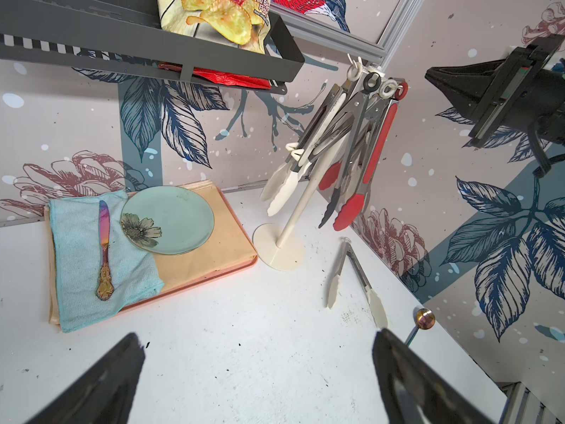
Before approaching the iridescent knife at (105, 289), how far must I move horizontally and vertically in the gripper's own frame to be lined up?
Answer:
left 0.252 metres; down 0.211 metres
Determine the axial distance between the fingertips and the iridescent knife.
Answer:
approx. 0.241 metres
